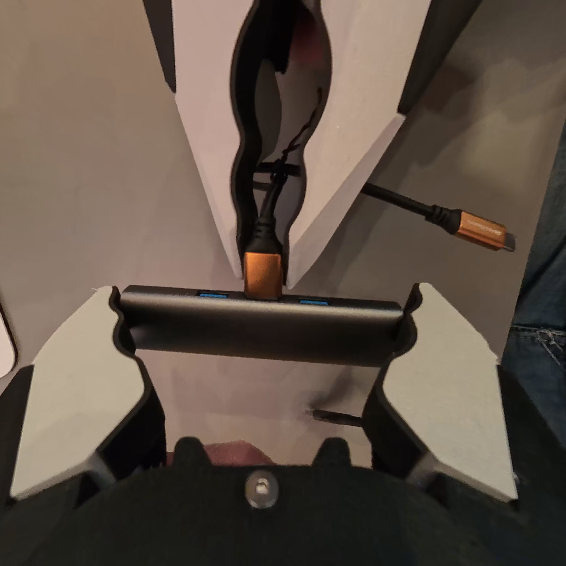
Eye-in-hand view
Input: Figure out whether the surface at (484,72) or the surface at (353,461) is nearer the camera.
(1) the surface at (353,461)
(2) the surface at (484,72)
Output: (2) the surface at (484,72)
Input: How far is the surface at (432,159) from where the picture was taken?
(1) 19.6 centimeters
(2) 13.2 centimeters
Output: (1) 19.6 centimeters
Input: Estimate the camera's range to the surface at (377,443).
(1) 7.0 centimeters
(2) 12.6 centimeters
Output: (1) 7.0 centimeters
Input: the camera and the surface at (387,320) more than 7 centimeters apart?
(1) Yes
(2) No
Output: (1) Yes
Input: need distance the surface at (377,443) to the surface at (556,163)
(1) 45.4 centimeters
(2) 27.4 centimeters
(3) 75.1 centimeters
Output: (2) 27.4 centimeters
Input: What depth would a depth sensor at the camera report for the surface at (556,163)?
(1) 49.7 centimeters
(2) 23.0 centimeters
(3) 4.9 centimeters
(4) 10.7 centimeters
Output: (2) 23.0 centimeters
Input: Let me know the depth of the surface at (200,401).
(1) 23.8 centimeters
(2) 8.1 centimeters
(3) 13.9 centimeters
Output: (1) 23.8 centimeters
